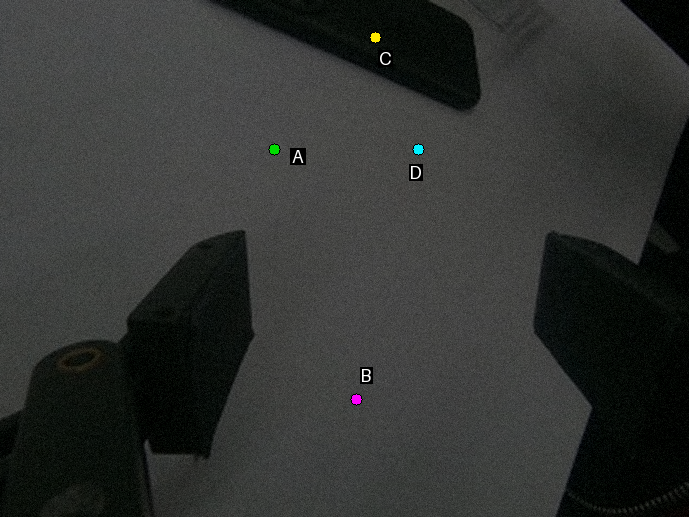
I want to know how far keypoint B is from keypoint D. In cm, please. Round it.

13

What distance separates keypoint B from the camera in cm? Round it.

16

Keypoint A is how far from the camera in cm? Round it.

20

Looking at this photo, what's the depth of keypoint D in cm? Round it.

23

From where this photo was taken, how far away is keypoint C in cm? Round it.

24

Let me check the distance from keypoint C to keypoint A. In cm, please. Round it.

10

